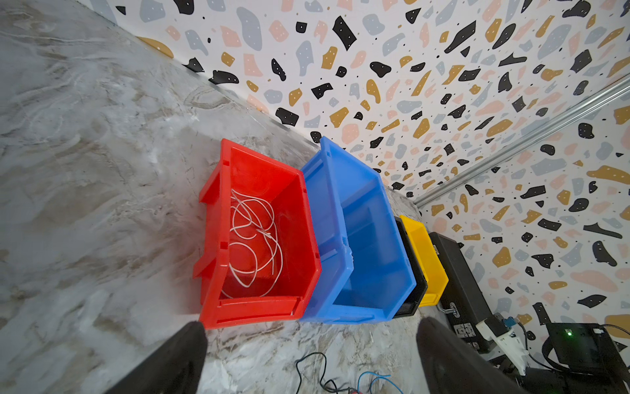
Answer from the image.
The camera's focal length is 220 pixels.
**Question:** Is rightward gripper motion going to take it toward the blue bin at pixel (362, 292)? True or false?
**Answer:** true

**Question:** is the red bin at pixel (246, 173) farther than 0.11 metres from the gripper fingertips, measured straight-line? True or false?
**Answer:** true

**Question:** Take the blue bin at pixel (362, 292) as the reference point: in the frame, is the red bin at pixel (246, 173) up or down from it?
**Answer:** up

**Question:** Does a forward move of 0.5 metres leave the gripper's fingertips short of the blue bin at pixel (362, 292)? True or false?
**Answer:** false

